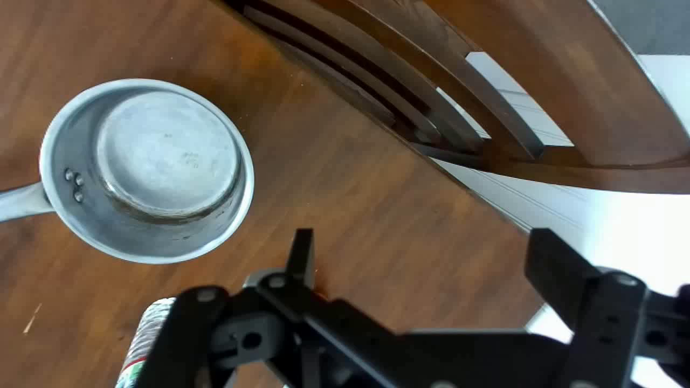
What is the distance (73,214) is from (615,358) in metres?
0.360

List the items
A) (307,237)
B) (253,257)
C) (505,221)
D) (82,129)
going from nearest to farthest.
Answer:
(307,237) → (82,129) → (253,257) → (505,221)

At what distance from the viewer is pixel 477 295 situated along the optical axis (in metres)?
0.546

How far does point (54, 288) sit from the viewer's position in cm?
41.6

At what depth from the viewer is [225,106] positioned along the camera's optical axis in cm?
38.7

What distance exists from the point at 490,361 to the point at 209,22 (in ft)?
1.209

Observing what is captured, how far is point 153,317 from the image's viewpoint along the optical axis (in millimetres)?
408

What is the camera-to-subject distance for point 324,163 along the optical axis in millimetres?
432

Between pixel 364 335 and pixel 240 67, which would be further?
pixel 240 67

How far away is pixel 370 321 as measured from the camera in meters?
0.091

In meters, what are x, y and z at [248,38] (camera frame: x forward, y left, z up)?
(0.370, 0.092, 0.148)

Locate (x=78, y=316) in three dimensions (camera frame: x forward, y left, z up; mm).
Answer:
(433, 293, -131)

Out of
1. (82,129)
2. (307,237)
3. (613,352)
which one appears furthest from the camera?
(82,129)

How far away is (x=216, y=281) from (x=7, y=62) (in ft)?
0.919

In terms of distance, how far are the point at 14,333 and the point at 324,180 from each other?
14.50 inches

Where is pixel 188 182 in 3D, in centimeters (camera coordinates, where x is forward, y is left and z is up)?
(39.5, 15.8, 1.4)

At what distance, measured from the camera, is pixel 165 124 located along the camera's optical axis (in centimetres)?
37.1

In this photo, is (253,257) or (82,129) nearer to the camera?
(82,129)

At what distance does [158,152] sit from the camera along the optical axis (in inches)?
14.92

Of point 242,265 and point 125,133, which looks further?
point 242,265

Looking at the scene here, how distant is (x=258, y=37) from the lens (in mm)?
372

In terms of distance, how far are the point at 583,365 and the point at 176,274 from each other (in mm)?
443

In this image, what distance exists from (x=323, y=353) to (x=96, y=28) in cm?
37.5
